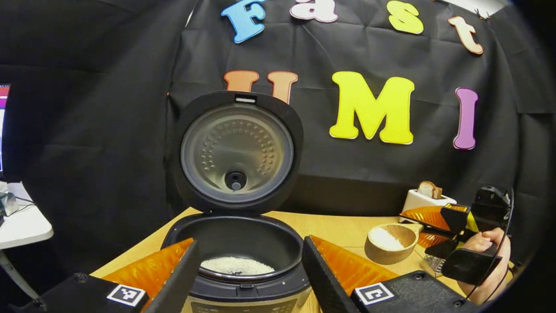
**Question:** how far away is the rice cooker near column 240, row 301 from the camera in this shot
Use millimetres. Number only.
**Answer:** 154

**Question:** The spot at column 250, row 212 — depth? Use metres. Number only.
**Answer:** 0.364

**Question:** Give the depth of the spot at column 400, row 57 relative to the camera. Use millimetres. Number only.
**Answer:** 671

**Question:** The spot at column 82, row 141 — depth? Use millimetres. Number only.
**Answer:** 537

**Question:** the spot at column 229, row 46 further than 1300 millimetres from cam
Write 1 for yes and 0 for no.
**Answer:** 0

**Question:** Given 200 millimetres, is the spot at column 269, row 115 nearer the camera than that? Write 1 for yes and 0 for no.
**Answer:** 0

